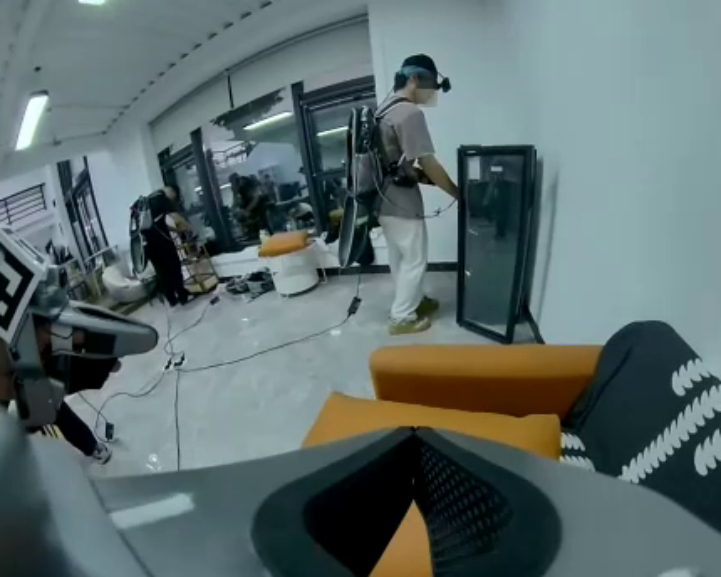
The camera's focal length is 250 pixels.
pixel (557, 136) or pixel (515, 403) nearer to camera
Return JSON.
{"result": "pixel (515, 403)"}

Next, the distance between the orange sofa at (472, 376) and pixel (354, 327). (in centimetres) No need to be exact. Return JSON.
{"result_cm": 131}

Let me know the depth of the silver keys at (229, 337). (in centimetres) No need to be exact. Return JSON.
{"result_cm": null}

Which of these two is further from the camera: pixel (607, 337), pixel (363, 240)? Return JSON.
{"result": "pixel (363, 240)"}

